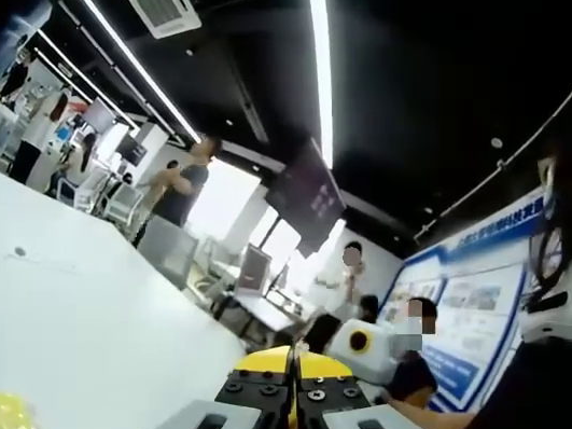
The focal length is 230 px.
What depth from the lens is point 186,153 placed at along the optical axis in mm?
5835

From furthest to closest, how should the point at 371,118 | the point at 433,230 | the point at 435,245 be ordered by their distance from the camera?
1. the point at 433,230
2. the point at 435,245
3. the point at 371,118

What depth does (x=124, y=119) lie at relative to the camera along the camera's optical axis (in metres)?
5.001

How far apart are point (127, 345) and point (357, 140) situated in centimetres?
300.3

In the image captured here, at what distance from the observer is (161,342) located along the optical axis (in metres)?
0.434

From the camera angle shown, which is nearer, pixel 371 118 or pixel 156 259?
pixel 156 259

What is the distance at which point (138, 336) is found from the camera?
39.2 centimetres

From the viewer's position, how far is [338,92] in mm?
2169

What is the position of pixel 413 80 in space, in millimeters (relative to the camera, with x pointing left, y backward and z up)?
(-1081, -1527, 1225)

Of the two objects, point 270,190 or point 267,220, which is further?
point 267,220

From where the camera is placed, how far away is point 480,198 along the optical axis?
2110 millimetres

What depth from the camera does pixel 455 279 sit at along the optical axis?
1.909 m

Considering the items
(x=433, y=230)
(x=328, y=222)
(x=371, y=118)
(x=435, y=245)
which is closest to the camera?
(x=328, y=222)

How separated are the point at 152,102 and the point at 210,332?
5657mm

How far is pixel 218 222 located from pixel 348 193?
3086mm

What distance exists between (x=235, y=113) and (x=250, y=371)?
13.235ft

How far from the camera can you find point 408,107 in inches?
72.47

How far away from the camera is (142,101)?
4259mm

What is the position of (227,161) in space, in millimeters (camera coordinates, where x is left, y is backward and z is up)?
(1493, -5663, 1393)

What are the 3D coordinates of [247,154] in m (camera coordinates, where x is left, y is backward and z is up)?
(0.825, -4.722, 1.283)

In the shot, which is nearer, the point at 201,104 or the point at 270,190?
the point at 270,190

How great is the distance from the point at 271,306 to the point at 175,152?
6120 millimetres

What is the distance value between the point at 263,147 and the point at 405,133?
278.0cm
